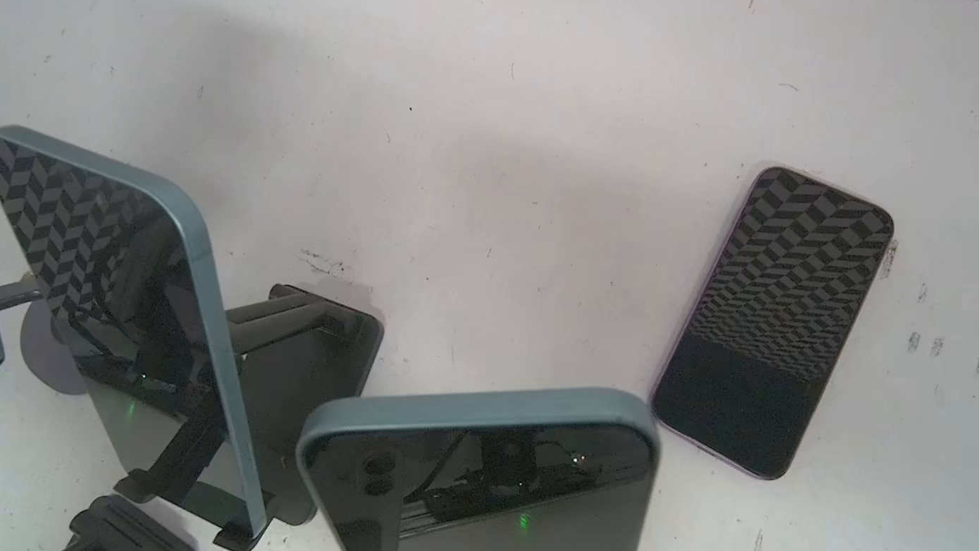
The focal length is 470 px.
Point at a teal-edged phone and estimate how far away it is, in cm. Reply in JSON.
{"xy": [108, 227], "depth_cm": 12.9}
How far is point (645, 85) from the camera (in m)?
0.289
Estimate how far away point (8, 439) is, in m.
0.292
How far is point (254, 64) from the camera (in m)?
0.330
